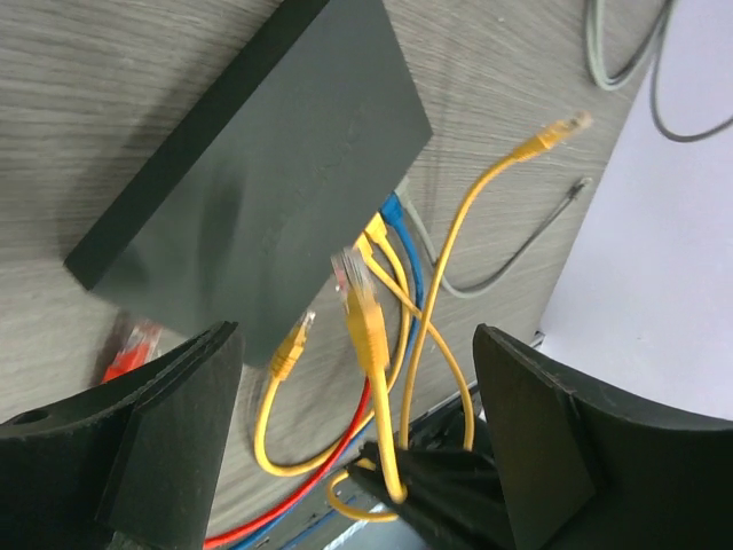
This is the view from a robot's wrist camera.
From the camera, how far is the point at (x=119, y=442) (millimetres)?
74 mm, roughly.
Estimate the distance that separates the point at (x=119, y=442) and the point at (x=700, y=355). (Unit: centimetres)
Roughly 75.7 cm in a straight line.
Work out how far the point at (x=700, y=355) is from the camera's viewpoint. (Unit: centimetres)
It's about 62.7 cm away.
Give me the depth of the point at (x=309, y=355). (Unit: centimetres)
29.2 cm or so.
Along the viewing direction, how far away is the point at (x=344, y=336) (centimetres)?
I'd estimate 31.3 cm.
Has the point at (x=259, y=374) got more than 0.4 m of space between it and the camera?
No.
